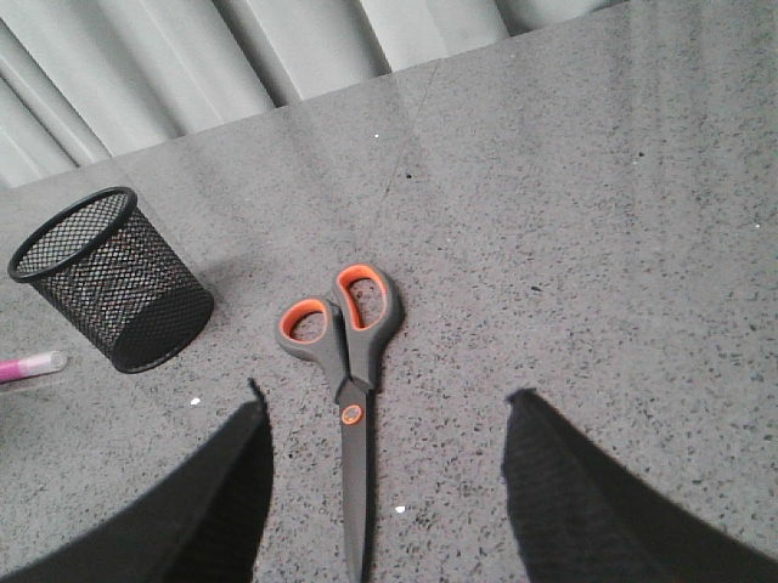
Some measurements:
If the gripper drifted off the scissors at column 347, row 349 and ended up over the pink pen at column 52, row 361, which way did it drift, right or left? Left.
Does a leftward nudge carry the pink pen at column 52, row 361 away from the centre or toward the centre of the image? Away from the centre.
